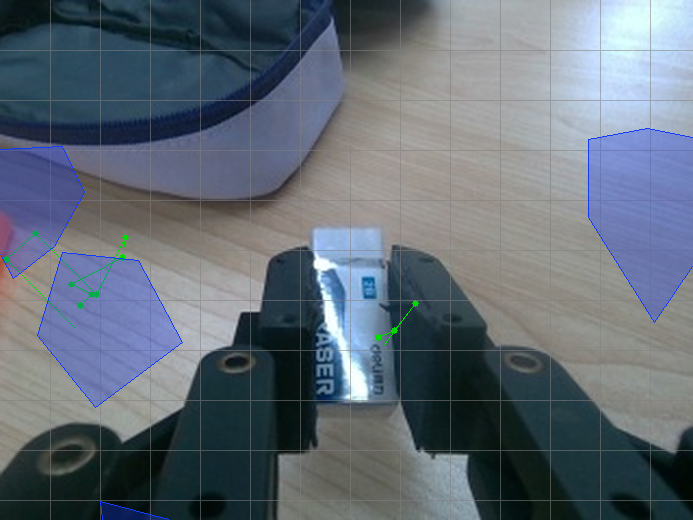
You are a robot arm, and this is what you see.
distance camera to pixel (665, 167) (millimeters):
184
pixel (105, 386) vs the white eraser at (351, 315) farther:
pixel (105, 386)
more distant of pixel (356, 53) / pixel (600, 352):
pixel (356, 53)
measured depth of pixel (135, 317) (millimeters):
152
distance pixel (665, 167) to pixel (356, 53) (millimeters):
147
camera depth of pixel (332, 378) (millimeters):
90
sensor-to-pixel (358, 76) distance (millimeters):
229
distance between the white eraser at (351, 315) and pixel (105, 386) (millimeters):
89
